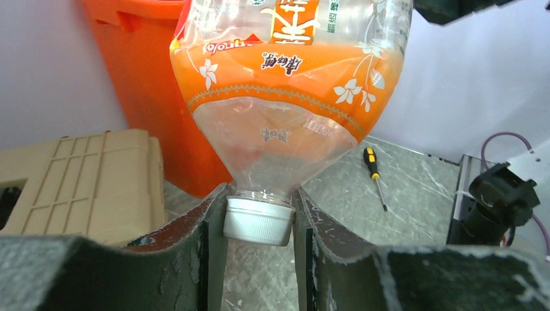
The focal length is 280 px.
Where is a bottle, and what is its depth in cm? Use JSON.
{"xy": [287, 65], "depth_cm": 10.9}
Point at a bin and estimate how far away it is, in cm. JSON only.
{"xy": [132, 24], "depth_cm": 40.9}
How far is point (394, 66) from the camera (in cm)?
11.6
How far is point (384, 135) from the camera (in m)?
0.858
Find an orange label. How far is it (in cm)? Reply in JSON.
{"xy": [294, 23], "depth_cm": 11.2}
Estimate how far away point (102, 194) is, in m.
0.302
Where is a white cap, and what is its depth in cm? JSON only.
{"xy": [258, 220], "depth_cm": 11.4}
